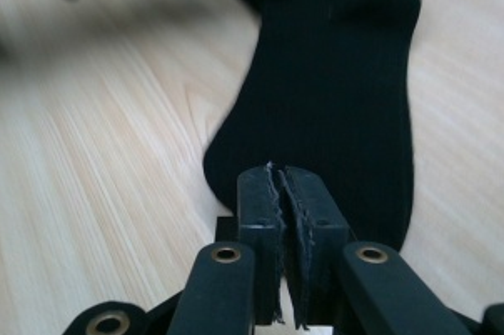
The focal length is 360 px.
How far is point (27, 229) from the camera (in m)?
0.170
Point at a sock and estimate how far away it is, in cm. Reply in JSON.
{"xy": [317, 119], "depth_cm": 18.7}
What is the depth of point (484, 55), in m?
0.200
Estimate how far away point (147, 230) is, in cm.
16.3
